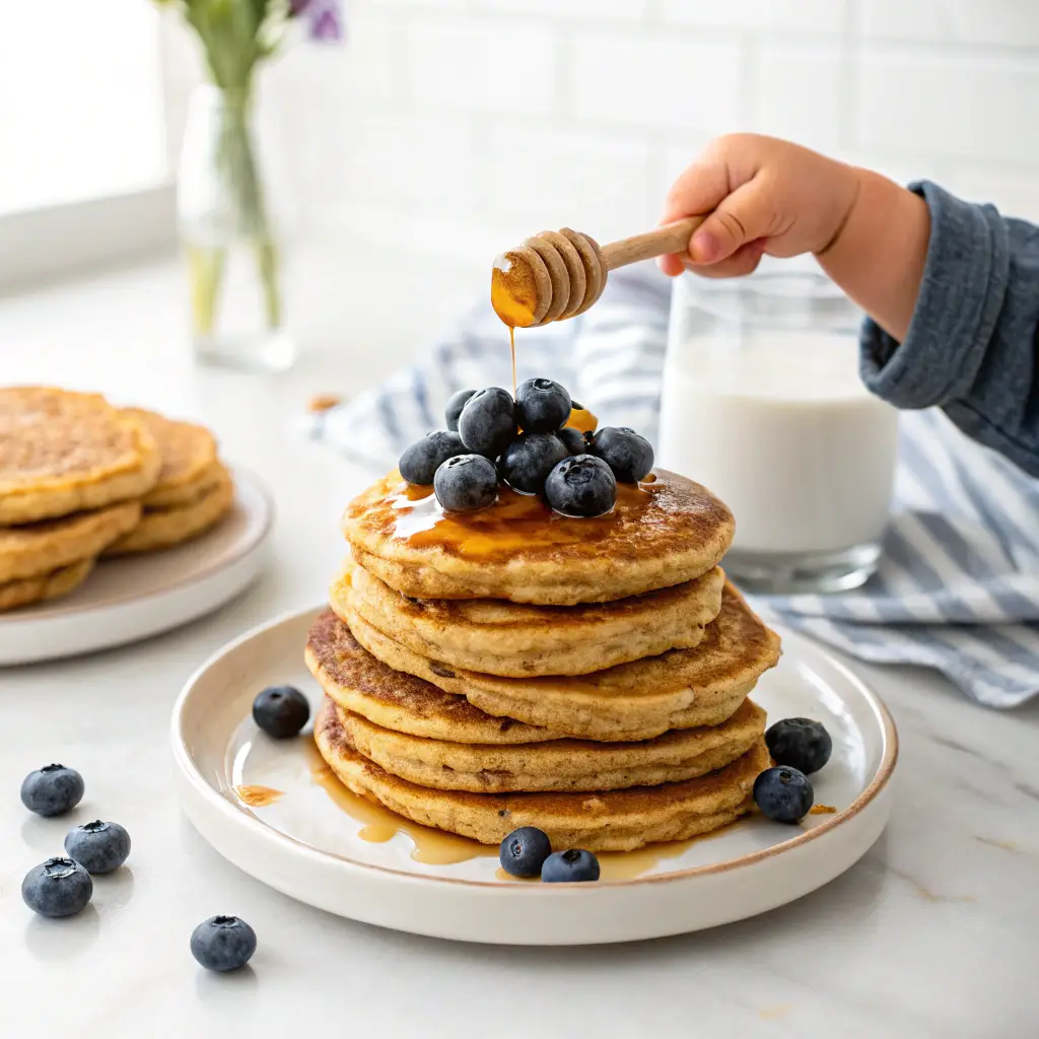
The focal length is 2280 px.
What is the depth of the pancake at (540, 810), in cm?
59.3
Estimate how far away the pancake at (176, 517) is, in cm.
78.2
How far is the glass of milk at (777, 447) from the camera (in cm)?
77.0
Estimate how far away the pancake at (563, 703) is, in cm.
59.1
